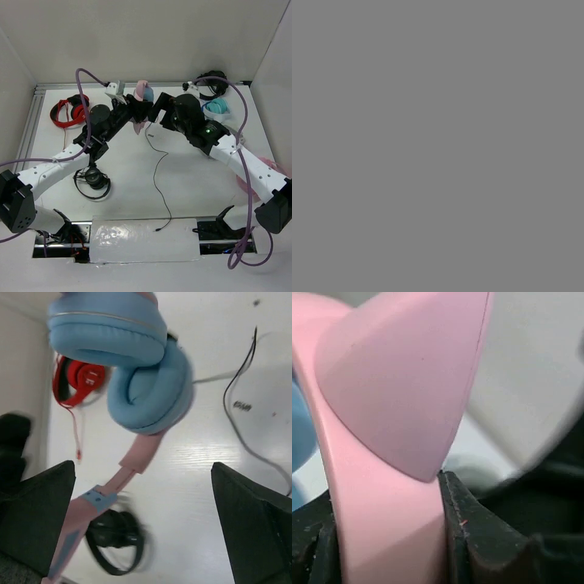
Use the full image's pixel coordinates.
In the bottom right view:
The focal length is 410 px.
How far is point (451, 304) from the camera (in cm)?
9.1
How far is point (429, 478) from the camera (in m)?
0.100
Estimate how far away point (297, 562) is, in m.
0.063
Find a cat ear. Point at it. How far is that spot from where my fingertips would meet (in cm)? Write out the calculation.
Where the fingertips would meet: at (403, 477), depth ≈ 14.9 cm
Cat ear: at (399, 376), depth ≈ 9.0 cm
Ahead = object depth − fingertip depth = 9.0 − 14.9 = -5.9 cm
Right of the fingertips ≈ 0.2 cm
Down from the fingertips ≈ -2.9 cm
Distance = √(ahead² + right² + down²) = √((-5.9)² + 0.2² + (-2.9)²) = 6.6 cm
